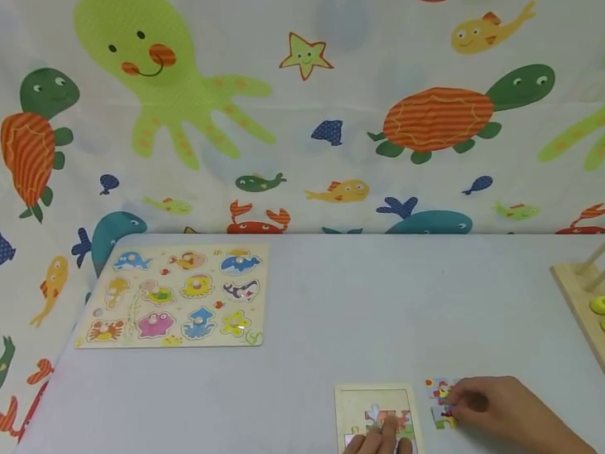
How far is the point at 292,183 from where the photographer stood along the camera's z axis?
2.172 ft

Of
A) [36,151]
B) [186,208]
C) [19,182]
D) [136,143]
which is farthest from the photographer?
[186,208]

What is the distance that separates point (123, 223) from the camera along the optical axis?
0.748 meters

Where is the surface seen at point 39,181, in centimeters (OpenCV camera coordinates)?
(-36.9, -7.0, 54.9)

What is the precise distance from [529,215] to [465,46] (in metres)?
0.369

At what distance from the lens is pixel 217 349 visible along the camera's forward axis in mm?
579

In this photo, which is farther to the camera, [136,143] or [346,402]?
[136,143]

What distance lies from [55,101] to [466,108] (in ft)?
1.827

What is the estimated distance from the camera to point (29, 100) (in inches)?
20.79

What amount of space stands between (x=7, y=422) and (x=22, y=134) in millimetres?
417

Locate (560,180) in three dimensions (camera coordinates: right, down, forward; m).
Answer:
(0.412, -0.081, 0.630)

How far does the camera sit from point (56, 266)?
0.561 meters

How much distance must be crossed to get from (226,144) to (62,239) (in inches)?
11.71

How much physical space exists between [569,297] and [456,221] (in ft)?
0.732

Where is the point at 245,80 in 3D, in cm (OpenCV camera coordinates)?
(-7.3, -20.7, 51.6)

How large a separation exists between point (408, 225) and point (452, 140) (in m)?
0.206

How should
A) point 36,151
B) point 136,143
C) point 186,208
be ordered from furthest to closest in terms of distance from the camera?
point 186,208, point 136,143, point 36,151

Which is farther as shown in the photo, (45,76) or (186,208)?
(186,208)

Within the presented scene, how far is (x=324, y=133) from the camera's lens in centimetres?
57.7

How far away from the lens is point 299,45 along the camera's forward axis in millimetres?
483

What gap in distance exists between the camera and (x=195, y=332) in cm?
59.7

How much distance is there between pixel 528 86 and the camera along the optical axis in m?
0.510

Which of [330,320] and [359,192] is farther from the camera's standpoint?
[359,192]
